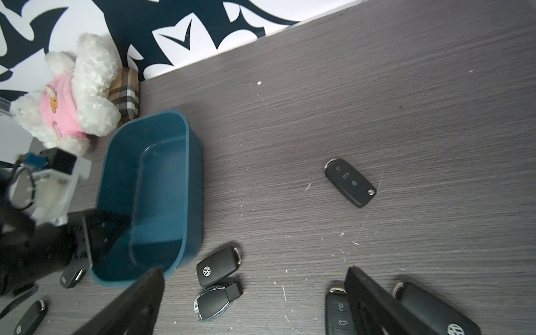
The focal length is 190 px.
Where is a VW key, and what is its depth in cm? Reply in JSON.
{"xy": [218, 266], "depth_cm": 27.1}
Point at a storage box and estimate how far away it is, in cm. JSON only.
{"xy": [163, 185], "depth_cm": 35.7}
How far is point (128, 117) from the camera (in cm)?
41.6
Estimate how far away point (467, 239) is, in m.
0.209
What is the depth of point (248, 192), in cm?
31.0
